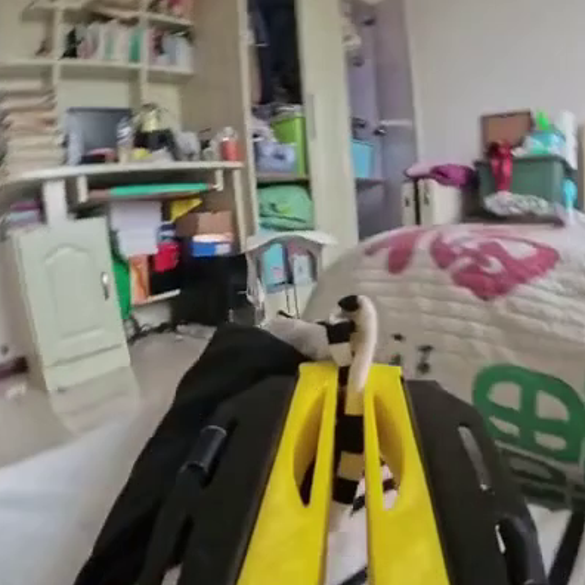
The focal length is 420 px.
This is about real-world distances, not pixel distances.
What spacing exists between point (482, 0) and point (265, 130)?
5.917ft

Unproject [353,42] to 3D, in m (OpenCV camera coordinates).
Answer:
(0.393, -1.865, 2.802)

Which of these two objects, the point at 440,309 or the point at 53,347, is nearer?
the point at 440,309

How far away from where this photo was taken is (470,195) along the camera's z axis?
2455 mm

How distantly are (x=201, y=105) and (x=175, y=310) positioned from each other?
4.068 feet

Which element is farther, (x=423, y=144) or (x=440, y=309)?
(x=423, y=144)

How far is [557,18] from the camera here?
6.713ft

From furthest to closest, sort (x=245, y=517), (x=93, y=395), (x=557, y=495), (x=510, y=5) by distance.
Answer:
(x=510, y=5) → (x=93, y=395) → (x=557, y=495) → (x=245, y=517)

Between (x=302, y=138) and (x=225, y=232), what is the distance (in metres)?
0.802

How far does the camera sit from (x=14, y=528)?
24.9cm

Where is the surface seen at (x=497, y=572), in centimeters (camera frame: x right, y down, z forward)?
(3.4, 4.7, 5.4)

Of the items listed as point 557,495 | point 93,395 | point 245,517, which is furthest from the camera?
point 93,395

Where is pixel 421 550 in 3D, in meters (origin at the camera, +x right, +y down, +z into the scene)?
(0.022, 0.045, 0.061)

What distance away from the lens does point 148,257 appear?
7.204ft

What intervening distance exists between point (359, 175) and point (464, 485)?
305.6 cm

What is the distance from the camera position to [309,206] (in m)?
2.639

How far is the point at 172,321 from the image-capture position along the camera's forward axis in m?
2.482

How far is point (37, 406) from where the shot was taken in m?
1.560

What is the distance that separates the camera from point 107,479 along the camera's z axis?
12.04 inches

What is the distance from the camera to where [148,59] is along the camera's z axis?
221.4cm

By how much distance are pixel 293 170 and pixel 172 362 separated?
1.370 meters

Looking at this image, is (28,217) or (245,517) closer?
(245,517)

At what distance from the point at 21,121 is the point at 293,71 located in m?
1.625
